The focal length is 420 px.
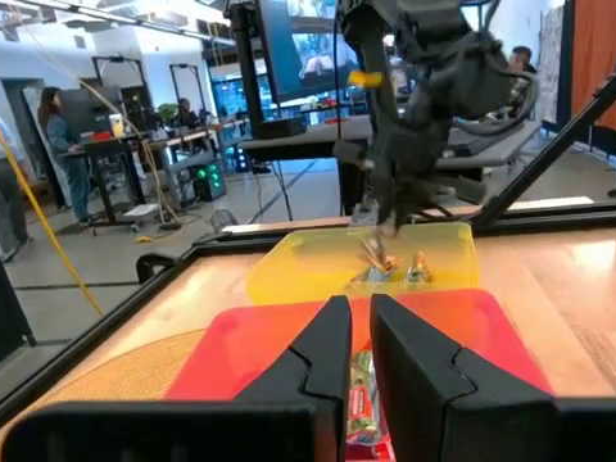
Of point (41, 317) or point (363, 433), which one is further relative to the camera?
point (41, 317)

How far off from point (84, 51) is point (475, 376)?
5.786m

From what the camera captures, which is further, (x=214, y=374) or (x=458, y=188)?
(x=458, y=188)

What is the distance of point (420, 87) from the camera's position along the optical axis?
0.463 metres

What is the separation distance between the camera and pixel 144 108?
14.977ft

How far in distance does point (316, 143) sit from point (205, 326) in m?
0.744

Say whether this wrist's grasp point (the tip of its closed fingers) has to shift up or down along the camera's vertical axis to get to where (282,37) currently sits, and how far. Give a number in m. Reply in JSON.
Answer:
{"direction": "up", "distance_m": 0.546}

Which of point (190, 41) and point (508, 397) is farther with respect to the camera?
point (190, 41)

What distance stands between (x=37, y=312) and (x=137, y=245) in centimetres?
113.0

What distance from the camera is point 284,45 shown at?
114.0 centimetres

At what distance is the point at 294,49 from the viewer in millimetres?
1178

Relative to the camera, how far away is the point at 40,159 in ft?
15.997

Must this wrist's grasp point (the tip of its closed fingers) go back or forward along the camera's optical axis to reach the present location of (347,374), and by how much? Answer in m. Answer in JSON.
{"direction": "back", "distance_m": 0.039}

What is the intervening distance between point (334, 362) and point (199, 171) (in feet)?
15.748

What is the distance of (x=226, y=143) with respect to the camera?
5011 mm

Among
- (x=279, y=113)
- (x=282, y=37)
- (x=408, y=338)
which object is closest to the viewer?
(x=408, y=338)

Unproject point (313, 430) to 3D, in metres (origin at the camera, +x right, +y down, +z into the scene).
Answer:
(0.001, 0.017, 0.035)

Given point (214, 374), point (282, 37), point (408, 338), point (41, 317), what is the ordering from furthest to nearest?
1. point (41, 317)
2. point (282, 37)
3. point (214, 374)
4. point (408, 338)

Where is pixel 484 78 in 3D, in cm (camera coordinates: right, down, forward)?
(16.9, -14.6, 39.4)

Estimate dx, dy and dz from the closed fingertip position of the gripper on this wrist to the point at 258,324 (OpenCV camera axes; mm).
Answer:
(-60, 69, 291)

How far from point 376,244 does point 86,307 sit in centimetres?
264.6

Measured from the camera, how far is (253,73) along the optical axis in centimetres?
124.3

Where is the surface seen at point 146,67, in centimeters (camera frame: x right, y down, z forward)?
(-192.2, -195.6, 500.6)

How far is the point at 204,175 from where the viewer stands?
4.655m

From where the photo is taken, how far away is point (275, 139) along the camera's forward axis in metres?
1.243

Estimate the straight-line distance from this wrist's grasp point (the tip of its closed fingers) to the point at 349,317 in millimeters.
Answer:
19

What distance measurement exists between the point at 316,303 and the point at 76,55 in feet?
18.124
